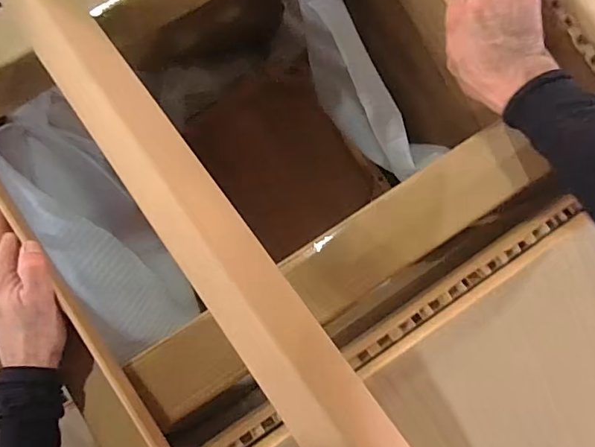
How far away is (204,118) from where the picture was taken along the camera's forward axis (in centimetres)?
88.4

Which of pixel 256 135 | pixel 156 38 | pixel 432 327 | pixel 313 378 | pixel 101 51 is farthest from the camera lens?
pixel 256 135

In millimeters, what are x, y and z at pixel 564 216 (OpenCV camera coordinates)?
(258, -7, 454)

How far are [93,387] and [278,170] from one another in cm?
64.7

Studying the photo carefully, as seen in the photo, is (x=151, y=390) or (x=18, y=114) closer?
(x=151, y=390)

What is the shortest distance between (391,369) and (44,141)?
0.557 m

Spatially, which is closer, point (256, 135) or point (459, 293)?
point (459, 293)

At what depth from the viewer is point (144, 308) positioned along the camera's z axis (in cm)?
56.4

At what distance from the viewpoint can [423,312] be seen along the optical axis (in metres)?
0.440

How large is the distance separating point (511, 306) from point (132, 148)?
378 mm

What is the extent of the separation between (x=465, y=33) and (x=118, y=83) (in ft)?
1.119

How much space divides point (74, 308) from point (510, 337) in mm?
402

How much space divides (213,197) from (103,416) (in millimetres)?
225

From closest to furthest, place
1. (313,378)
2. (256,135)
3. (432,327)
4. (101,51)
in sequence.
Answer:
(313,378) < (432,327) < (101,51) < (256,135)

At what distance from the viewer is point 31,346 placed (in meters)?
0.387

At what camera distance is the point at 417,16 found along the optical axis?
70.3 centimetres

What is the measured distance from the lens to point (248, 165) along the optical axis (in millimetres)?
966

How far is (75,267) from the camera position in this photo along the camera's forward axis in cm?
52.7

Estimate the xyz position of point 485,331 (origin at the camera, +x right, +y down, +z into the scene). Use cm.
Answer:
(17.2, 9.9, 42.8)

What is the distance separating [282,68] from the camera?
0.926 m

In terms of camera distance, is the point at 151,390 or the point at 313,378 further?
the point at 151,390

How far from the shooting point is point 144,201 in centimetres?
43.8

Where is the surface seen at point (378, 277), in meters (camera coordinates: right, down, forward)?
(0.086, 0.058, 0.496)
